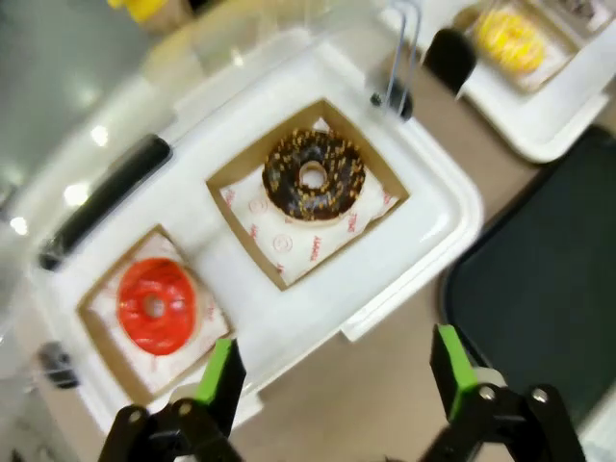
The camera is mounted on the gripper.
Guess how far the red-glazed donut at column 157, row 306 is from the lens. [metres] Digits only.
0.300

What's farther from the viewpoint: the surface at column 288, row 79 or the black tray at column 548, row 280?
surface at column 288, row 79

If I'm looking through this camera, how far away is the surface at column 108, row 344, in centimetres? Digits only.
31.9

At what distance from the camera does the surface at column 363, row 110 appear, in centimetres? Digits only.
34.4

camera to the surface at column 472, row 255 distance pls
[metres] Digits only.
0.314

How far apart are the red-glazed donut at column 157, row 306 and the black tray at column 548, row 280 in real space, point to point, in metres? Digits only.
0.392

